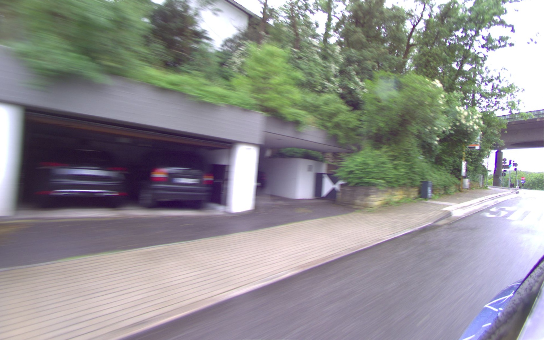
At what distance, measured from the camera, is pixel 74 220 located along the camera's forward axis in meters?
5.32

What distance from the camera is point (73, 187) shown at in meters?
6.21

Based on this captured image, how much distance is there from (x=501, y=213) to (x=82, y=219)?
41.6 feet

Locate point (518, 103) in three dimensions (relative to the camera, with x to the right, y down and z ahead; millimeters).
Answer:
(16969, -4121, 19079)

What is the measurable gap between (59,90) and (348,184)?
8.78 meters

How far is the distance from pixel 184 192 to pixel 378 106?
7.00 meters

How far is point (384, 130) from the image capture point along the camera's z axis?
10.1m

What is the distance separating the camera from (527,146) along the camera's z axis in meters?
40.1

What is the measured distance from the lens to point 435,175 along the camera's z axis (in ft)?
44.3

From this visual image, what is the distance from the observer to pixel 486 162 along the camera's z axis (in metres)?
21.2

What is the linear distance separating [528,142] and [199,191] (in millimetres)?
50323

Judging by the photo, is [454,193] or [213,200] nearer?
[213,200]

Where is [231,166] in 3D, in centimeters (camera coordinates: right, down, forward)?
(-109, -2, 818)

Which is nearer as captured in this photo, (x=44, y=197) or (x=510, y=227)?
(x=44, y=197)

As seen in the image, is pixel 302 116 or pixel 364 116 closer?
pixel 302 116

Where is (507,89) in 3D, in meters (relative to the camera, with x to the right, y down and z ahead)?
(15.61, -4.87, 18.32)

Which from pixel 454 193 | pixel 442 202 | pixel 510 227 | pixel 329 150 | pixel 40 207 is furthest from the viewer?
pixel 454 193

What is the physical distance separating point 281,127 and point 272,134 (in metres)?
0.52

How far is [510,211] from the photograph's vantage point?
10593 millimetres

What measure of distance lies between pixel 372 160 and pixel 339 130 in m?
1.57

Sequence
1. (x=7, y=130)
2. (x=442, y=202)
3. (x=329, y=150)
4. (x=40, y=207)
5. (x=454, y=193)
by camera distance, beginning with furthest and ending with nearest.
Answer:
1. (x=454, y=193)
2. (x=329, y=150)
3. (x=442, y=202)
4. (x=40, y=207)
5. (x=7, y=130)

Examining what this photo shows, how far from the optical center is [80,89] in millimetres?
5315

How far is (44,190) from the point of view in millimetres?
5834
